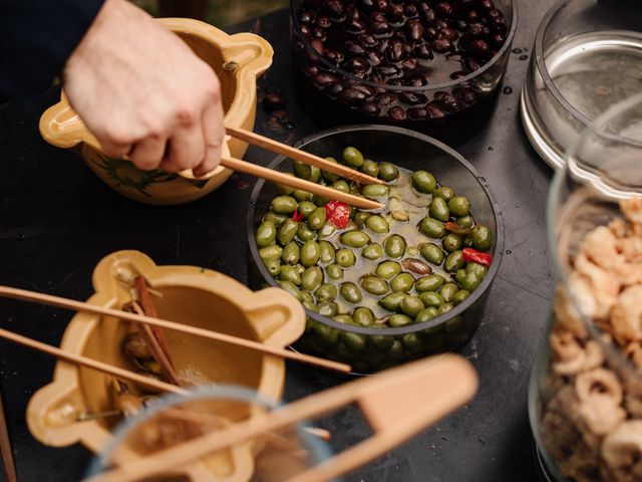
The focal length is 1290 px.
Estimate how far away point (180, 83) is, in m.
0.974
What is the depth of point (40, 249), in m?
1.175
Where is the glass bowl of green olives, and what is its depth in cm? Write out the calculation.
Position in the image: (379, 251)
Opposite edges: (249, 211), (492, 277)
Size in the image = sqrt((492 - 249)^2 + (277 - 211)^2) = 252 px
Physical size ≈ 22.1 cm
Distance = focal length * physical size / size in the image = 1290 * 22.1 / 252 = 113.1 cm
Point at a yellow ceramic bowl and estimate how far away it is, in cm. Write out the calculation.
Position in the image: (235, 102)
Opposite edges: (96, 173), (271, 48)
Size in the image = sqrt((271 - 96)^2 + (173 - 48)^2) = 215 px
Physical size ≈ 18.9 cm
Distance = focal length * physical size / size in the image = 1290 * 18.9 / 215 = 113.4 cm
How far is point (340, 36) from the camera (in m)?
1.273
